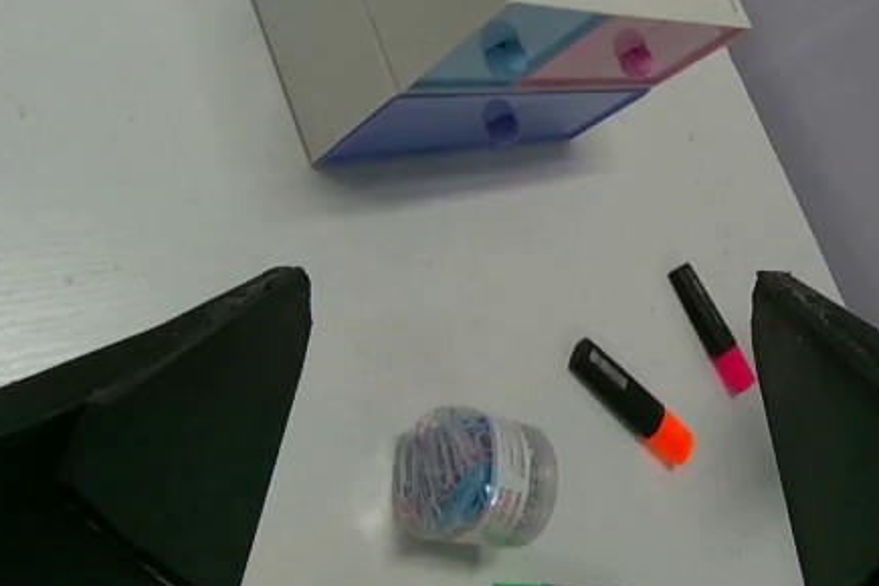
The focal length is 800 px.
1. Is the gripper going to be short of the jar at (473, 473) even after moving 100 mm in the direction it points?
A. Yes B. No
B.
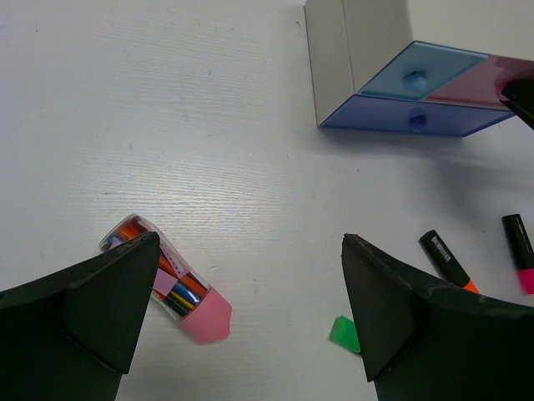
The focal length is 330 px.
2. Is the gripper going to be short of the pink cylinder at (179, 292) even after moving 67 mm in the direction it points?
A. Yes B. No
B.
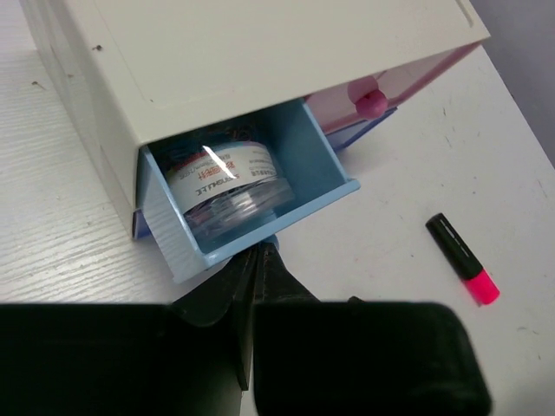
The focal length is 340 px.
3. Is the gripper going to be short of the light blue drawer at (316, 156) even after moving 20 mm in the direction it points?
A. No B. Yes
B.
